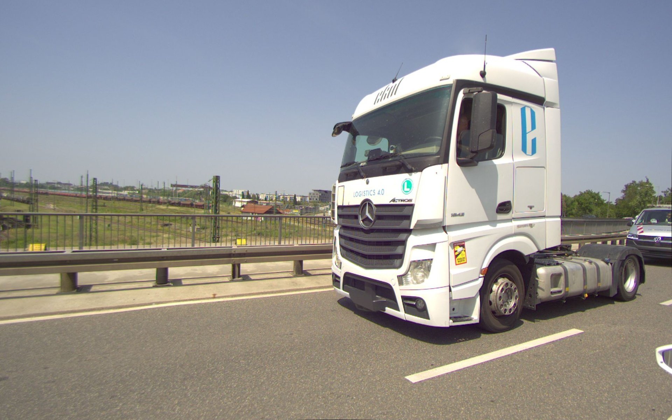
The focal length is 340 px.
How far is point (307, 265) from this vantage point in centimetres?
785

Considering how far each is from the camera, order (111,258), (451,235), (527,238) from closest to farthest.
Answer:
(451,235)
(527,238)
(111,258)

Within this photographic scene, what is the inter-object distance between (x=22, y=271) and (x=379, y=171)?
646cm

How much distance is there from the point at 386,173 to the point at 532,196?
6.67ft

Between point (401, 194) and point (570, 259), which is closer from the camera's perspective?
point (401, 194)

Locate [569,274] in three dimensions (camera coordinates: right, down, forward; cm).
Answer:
(368, 95, 549)

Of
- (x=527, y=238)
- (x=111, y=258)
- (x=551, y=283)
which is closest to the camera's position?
(x=527, y=238)

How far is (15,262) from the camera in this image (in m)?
5.04

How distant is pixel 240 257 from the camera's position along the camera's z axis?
657 cm

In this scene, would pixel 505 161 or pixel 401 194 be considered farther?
pixel 401 194

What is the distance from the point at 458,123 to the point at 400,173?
2.07 m

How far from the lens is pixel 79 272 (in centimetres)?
621

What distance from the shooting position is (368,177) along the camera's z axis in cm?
607

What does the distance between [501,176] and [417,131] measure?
2616 millimetres

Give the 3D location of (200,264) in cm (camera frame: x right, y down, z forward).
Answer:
(-292, 106, 727)

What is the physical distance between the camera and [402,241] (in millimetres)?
5066

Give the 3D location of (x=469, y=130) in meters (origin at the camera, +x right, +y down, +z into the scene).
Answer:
(2.47, -1.50, 6.53)

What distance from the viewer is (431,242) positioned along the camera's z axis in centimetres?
467

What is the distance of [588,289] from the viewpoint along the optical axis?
672 cm

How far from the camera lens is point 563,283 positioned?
5.20 meters

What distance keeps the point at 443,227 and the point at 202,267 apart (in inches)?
197

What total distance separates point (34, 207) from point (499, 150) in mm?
9069

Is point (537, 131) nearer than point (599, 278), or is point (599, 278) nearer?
point (537, 131)
